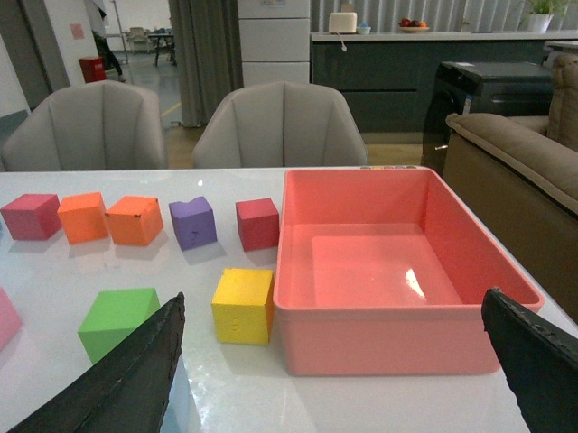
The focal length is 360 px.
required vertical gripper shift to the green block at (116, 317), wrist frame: Down 20.1 centimeters
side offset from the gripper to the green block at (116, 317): Left 18.6 centimeters
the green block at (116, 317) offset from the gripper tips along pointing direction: 19.2 centimeters
